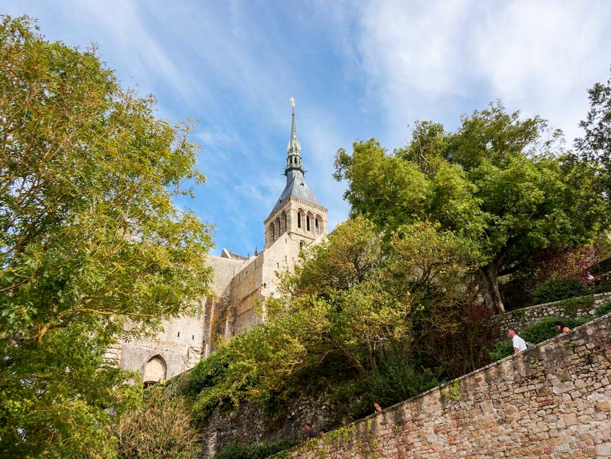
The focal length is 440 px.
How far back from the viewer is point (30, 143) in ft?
22.6

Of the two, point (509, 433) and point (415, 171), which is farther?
point (415, 171)

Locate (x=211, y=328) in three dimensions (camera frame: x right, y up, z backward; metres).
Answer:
(-8.95, -9.41, -42.57)

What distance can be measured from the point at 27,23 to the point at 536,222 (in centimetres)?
1457

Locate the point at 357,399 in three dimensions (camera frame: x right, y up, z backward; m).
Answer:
(1.50, -4.90, -12.67)

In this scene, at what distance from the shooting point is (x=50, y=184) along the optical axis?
7.12 meters

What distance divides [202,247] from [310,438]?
20.9 feet

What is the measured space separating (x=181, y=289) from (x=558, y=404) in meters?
6.99

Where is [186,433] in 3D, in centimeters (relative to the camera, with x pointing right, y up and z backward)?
(-409, -700, -1530)

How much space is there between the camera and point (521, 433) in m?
7.89

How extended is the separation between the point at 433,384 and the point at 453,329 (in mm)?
2348

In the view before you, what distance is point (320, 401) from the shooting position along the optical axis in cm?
1431

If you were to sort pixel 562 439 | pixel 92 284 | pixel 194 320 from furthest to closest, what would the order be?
pixel 194 320
pixel 562 439
pixel 92 284

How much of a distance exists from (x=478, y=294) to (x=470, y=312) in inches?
75.0

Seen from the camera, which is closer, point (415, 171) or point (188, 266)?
point (188, 266)

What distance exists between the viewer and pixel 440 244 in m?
12.4

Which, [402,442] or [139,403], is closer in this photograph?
[139,403]

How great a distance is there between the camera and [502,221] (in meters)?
14.6

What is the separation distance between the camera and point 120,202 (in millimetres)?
7946

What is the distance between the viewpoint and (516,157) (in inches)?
679

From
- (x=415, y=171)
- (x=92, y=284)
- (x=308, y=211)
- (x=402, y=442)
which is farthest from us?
(x=308, y=211)

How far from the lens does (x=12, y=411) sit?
681 cm

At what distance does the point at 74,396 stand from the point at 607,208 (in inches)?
533
